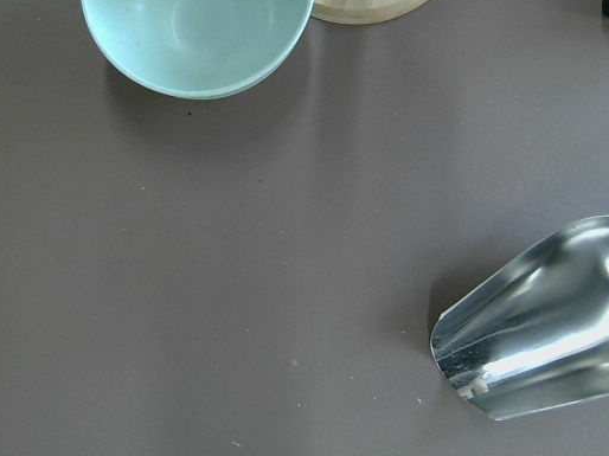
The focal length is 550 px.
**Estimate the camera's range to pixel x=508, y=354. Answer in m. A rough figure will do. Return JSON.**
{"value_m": 0.34}

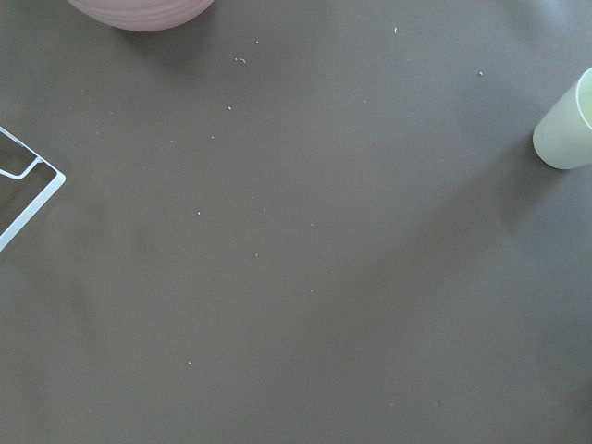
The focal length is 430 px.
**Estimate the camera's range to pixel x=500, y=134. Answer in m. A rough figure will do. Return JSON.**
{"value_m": 0.43}

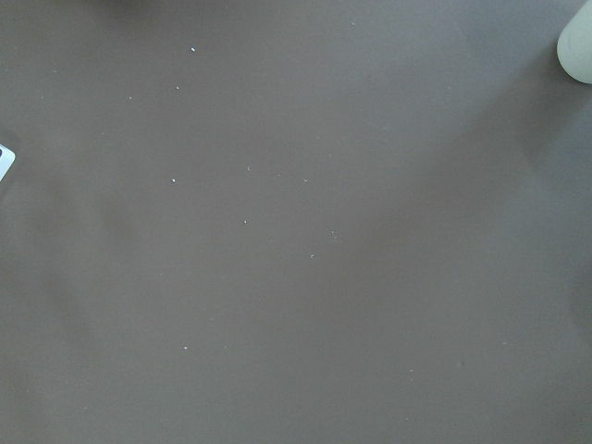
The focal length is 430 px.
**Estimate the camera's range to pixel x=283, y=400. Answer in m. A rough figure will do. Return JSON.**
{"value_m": 0.34}

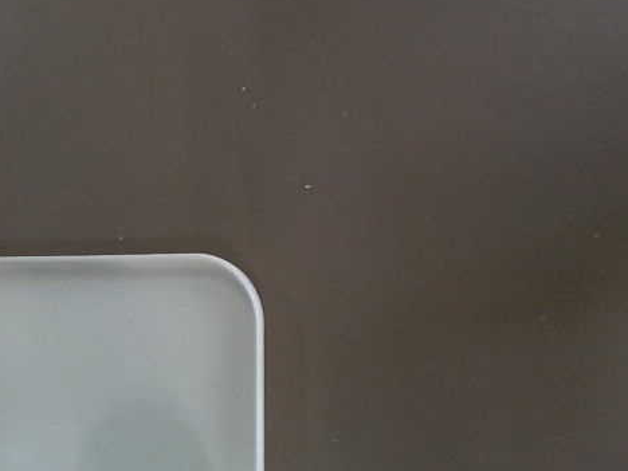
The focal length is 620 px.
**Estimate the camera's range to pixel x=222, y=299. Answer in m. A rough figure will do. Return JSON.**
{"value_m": 0.32}

